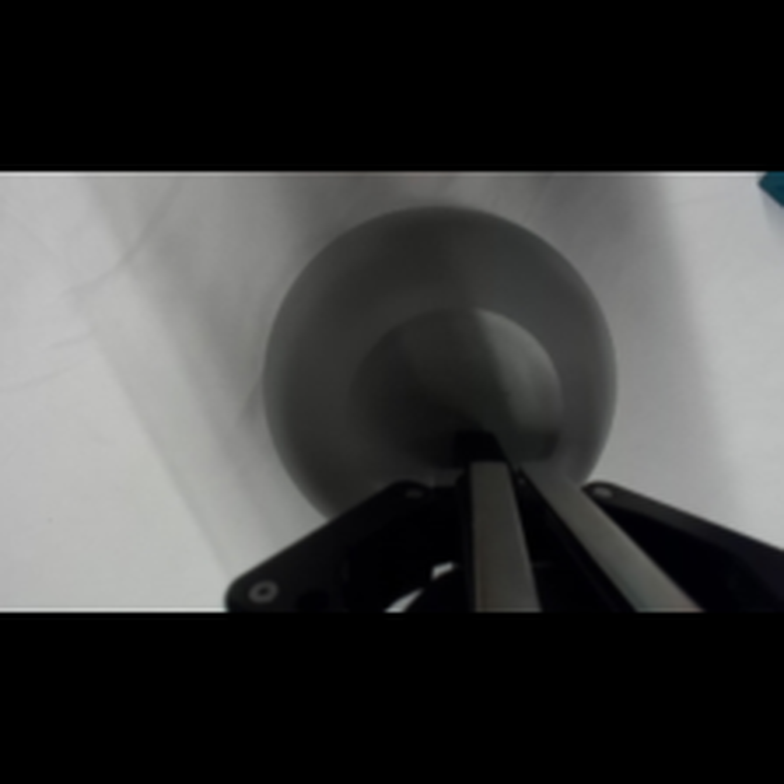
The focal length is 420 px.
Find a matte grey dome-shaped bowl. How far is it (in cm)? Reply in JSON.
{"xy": [411, 330], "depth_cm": 15.5}
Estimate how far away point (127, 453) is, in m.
0.23
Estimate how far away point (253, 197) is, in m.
0.20
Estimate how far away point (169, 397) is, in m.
0.22
